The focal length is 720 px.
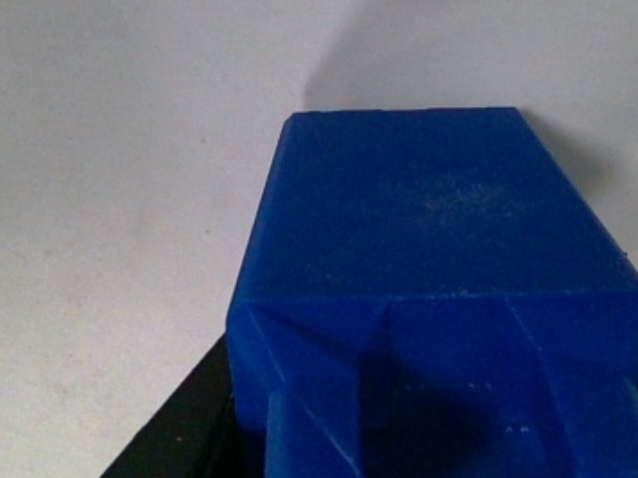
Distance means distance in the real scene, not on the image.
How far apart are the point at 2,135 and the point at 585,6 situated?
0.383 feet

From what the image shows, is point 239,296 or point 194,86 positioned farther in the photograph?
point 194,86

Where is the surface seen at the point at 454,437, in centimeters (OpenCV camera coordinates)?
(1.4, 2.0, 7.5)

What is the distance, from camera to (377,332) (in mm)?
72

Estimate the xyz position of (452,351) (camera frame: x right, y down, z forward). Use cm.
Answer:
(1.3, 1.1, 7.2)

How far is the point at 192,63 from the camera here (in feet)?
0.444

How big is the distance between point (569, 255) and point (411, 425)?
0.025 metres

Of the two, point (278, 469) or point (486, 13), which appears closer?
point (278, 469)

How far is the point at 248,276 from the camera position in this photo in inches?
3.01

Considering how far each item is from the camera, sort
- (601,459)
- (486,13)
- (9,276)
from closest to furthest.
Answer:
1. (601,459)
2. (486,13)
3. (9,276)

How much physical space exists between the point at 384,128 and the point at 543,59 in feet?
0.123

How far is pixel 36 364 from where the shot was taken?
6.60 inches

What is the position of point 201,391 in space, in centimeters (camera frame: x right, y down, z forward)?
(-1.3, 1.6, 8.0)

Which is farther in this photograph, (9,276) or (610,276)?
(9,276)

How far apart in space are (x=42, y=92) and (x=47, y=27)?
13 mm

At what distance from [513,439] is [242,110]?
0.283ft

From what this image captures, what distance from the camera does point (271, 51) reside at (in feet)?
0.438

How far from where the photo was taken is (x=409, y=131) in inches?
4.65

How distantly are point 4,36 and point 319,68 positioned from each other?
2.39 inches

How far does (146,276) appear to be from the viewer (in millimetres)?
157

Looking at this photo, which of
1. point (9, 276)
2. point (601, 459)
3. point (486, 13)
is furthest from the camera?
point (9, 276)

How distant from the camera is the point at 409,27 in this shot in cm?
13.1

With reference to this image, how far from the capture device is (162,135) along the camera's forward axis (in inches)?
5.60
